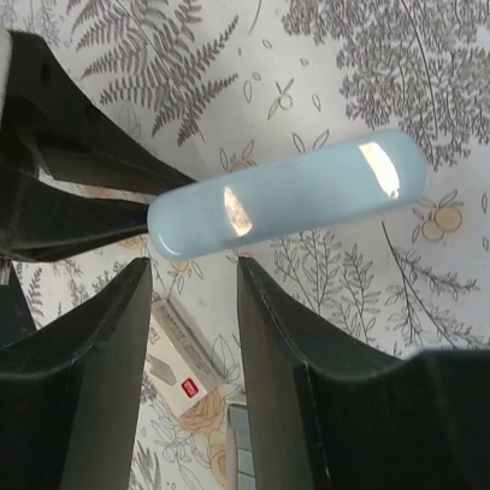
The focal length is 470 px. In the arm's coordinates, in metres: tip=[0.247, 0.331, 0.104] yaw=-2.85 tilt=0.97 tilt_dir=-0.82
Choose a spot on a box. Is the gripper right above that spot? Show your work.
Box: pixel (179, 370)
Going straight down, the gripper lands at: (297, 240)
Error right in the image ≈ -0.057 m
Error up in the image ≈ -0.068 m
Image right, in the arm's axes = (cos(yaw), sin(yaw)) = (cos(-2.85), sin(-2.85)) = (-0.958, -0.287)
Image up, in the arm's axes = (-sin(yaw), cos(yaw)) = (0.287, -0.958)
Move = error right * image right + error up * image up = -0.057 * (-0.958, -0.287) + (-0.068) * (0.287, -0.958) = (0.035, 0.082) m
Goal = tip + move = (0.247, 0.331) + (0.035, 0.082) = (0.282, 0.413) m
Distance to move = sqrt(0.035^2 + 0.082^2) = 0.089 m
Lined up (within 0.02 m)? 0.089 >= 0.02, so no
